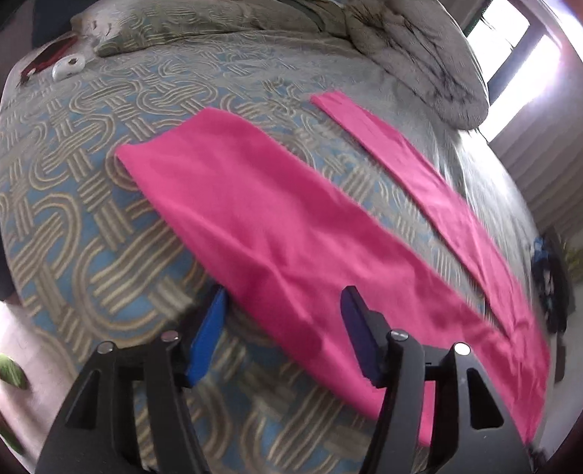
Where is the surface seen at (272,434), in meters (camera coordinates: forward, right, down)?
(0.082, -0.008, 0.096)

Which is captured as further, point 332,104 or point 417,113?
point 417,113

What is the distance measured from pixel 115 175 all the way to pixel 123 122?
0.06 metres

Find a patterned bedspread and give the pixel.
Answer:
[79,228]

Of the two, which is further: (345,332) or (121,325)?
(345,332)

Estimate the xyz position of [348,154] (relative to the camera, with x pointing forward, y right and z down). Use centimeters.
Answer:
(22.2, 5.8, -8.3)

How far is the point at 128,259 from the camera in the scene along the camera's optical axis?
9.7cm

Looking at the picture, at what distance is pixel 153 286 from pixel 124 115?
0.505ft

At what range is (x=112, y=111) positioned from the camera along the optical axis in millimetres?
136

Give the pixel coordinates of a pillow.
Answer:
[174, 24]

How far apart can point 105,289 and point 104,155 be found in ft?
0.32

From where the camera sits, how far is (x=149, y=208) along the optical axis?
11.4cm

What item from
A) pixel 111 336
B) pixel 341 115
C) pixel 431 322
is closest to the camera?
pixel 111 336

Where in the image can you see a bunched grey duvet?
(425,59)

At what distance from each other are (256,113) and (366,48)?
0.77m

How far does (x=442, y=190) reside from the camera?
0.28m

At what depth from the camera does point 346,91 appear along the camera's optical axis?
33.0 cm

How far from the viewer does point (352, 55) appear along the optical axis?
1.747 feet

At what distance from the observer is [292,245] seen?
135 millimetres

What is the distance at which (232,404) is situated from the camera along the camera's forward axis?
0.09 m
